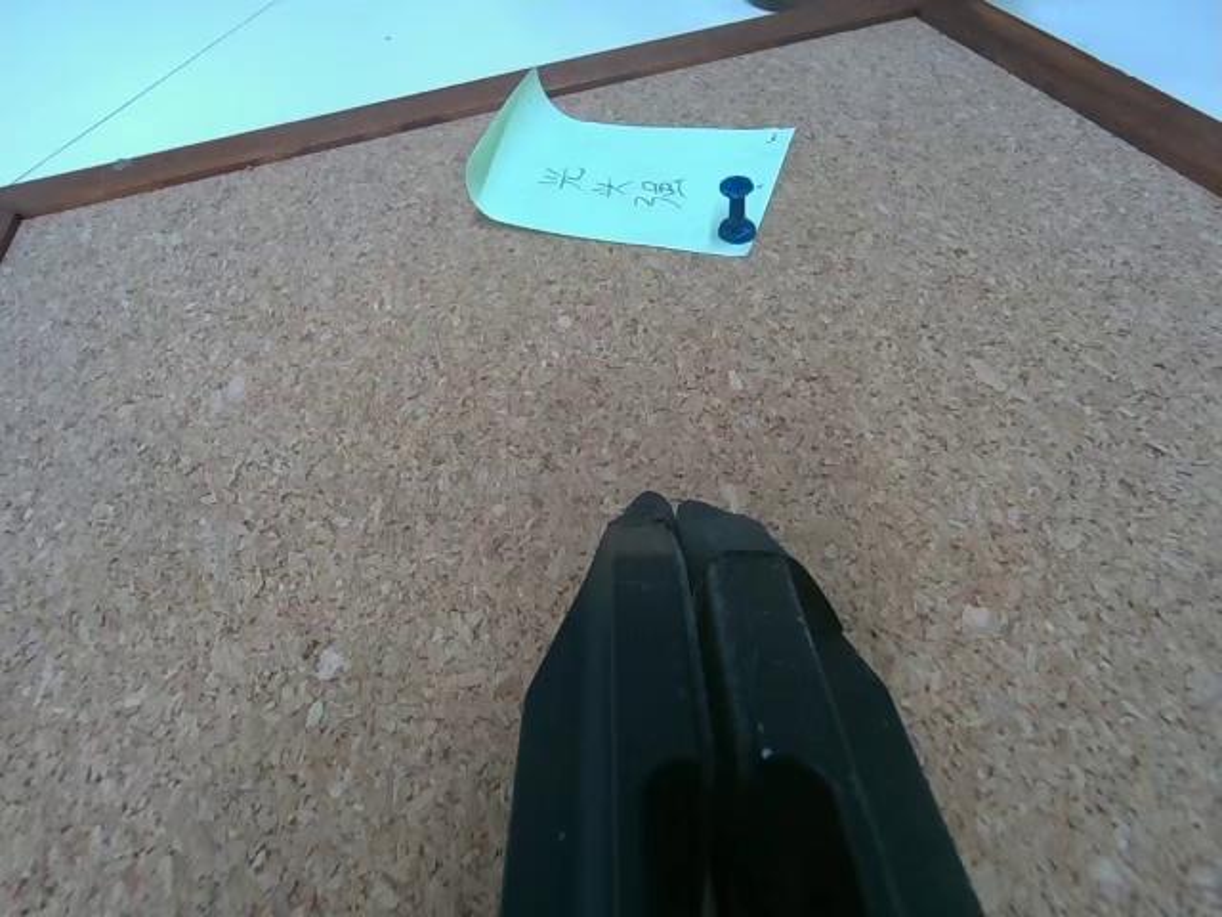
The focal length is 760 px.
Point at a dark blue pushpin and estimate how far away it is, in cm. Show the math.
Position in the image: (736, 213)
Opposite edges: (737, 176), (737, 243)
Apparent size = 243 - 176 = 67 px
Physical size ≈ 1.4 cm
Distance = focal length × physical size / apparent size = 760 × 1.4 / 67 = 15.9 cm
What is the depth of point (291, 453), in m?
0.132
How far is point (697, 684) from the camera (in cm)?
6.3
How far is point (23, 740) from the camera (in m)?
0.101
